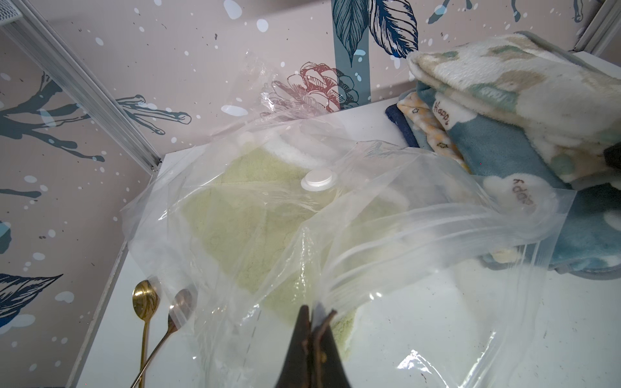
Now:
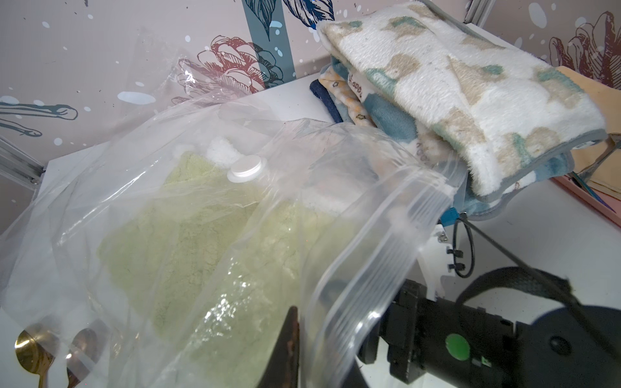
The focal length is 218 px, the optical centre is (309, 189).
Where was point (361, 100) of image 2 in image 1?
[446, 128]
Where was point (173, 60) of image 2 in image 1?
[268, 81]
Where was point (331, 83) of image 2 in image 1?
[411, 110]
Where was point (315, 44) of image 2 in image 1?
[395, 70]
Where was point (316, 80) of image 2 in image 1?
[394, 106]
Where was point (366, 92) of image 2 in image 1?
[455, 120]
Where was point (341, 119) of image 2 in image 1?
[416, 145]
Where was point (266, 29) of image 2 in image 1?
[350, 57]
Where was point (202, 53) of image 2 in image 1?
[291, 76]
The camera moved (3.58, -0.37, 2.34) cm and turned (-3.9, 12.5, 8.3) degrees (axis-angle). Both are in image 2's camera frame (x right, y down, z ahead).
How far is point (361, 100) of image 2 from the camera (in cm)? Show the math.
Match in image 1: (446, 128)
Lens distortion: small
With the camera's turn undone = (446, 128) rotated by (3.9, -12.5, -8.3) degrees = (379, 104)
Parallax in x = 379 − 361 = 18 px
Pixels from centre = 379 − 309 = 70 px
Depth = (focal length × move right − pixels from centre × move ahead) ÷ parallax = (218 × 3.58 − 70 × 2.34) ÷ 18 = (780.44 − 163.8) ÷ 18 = 616.64 ÷ 18 = 34.3 cm
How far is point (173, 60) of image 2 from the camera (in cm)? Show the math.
Match in image 1: (268, 81)
Lens distortion: small, but non-square pixels can throw off triangulation
Depth ≈ 46.4 cm
